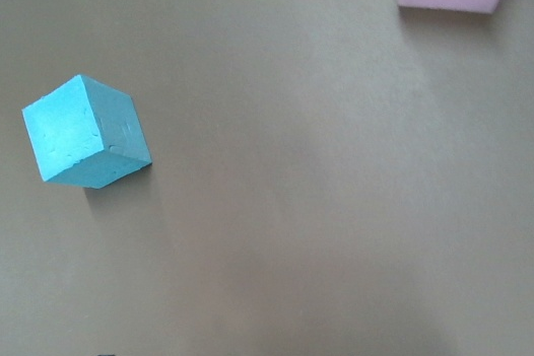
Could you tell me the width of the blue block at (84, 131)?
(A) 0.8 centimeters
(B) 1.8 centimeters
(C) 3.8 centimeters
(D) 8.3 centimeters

D

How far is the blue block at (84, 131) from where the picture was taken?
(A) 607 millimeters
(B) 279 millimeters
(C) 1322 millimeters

B

